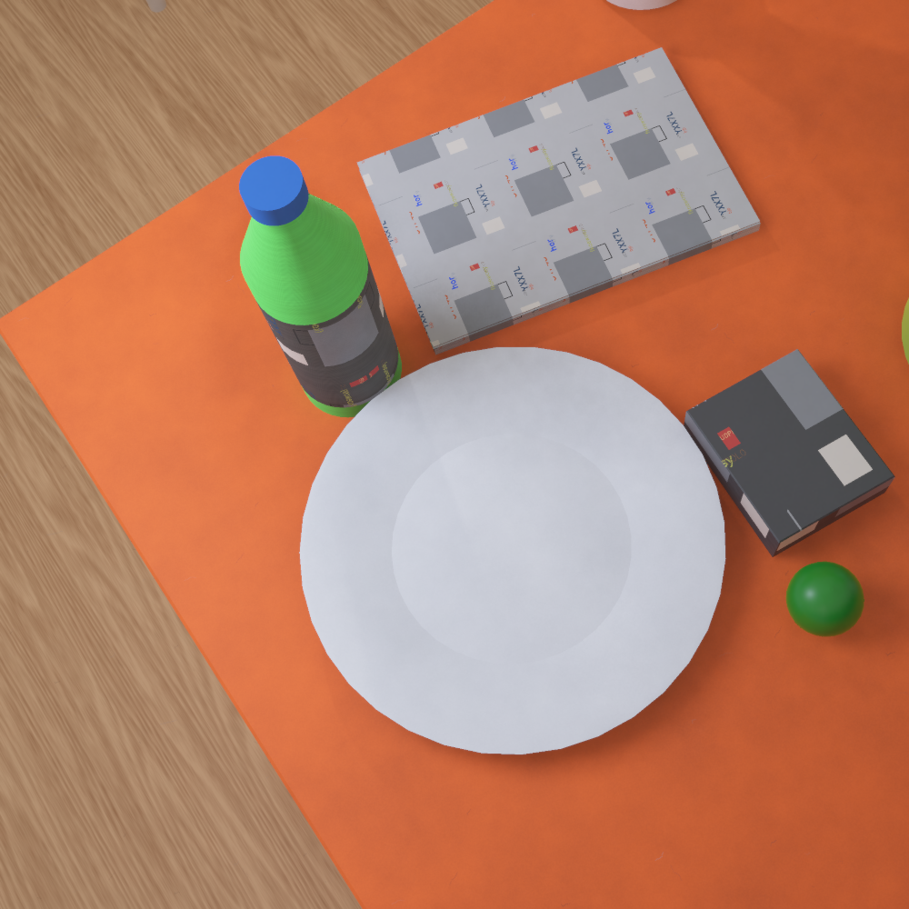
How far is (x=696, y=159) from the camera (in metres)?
0.766

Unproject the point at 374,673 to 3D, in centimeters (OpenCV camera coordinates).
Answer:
(-4.4, 11.9, 66.2)

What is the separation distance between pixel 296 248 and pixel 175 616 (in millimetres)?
1080

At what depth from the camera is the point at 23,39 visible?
1.967 m

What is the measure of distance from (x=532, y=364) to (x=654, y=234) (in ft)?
0.387

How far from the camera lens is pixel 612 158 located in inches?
30.44

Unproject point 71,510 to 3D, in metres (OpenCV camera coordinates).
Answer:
(-0.520, 0.076, 1.650)

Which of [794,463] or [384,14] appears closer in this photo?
[794,463]

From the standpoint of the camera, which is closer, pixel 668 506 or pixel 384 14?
pixel 668 506

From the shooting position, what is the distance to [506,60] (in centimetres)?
82.2

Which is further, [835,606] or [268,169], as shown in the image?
[835,606]

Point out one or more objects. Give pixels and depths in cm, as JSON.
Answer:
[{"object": "ball", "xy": [824, 599], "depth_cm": 62.6}, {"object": "box", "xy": [786, 452], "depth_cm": 67.0}]

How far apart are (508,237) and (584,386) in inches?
4.55

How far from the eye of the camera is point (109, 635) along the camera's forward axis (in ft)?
5.177

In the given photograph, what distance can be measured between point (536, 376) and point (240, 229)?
0.746 ft

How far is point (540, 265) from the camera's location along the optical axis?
0.750 meters

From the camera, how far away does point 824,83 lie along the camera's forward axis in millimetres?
788

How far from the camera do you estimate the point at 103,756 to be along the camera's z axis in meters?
1.520
